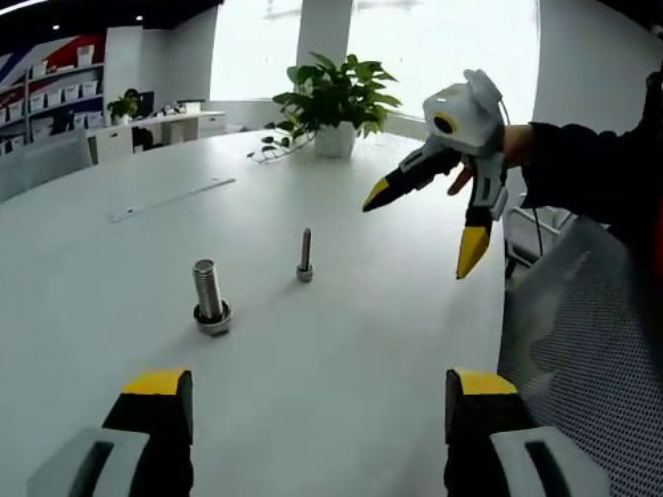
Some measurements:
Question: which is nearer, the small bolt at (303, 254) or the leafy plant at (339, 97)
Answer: the small bolt

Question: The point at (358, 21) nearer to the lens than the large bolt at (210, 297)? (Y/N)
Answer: N

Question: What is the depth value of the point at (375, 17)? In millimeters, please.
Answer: around 2155 mm

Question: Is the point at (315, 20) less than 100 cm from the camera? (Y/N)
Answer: N

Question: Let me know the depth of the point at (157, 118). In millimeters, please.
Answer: around 2522 mm

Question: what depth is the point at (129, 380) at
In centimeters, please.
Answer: around 16.3 cm

